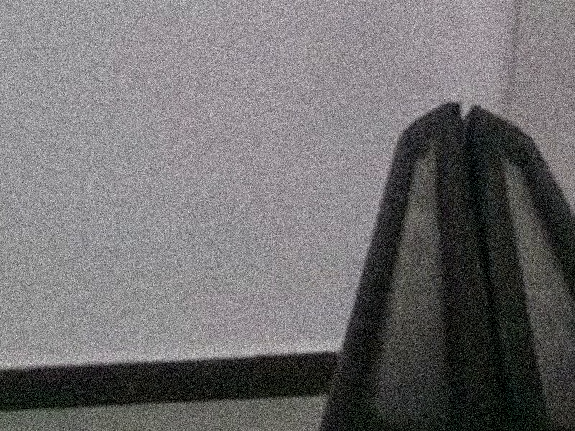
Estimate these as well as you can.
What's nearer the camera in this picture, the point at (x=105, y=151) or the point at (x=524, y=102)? point at (x=524, y=102)
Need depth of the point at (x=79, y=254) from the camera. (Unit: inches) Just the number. 41
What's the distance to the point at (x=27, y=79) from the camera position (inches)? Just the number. 35
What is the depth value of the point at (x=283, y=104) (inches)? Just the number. 36
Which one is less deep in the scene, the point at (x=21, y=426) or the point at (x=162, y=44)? point at (x=162, y=44)
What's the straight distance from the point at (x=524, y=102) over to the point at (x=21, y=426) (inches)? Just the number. 29
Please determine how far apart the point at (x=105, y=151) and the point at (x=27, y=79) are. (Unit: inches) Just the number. 4
